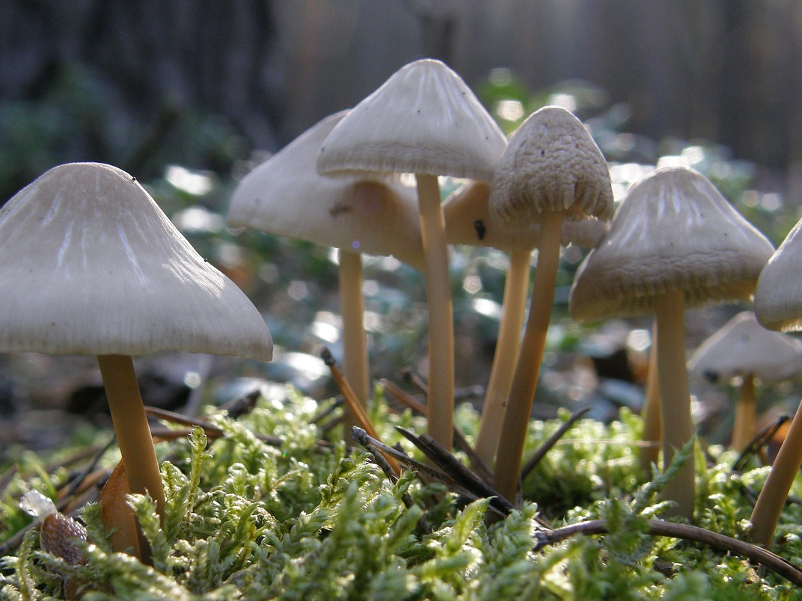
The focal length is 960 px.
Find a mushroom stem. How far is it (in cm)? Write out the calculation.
Location: (529, 358)
Edge pixels: (504, 495), (556, 212)
Span in pixels = sqrt((556 - 504)^2 + (495 - 212)^2) = 288 px
Actual span: about 3.3 cm
Depth = focal length * actual span / span in pixels = 960 * 3.3 / 288 = 11.0 cm
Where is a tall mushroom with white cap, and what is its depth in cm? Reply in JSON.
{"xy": [78, 293], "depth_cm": 8.3}
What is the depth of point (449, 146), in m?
0.104
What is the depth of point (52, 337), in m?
0.080
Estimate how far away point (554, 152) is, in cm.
10.2
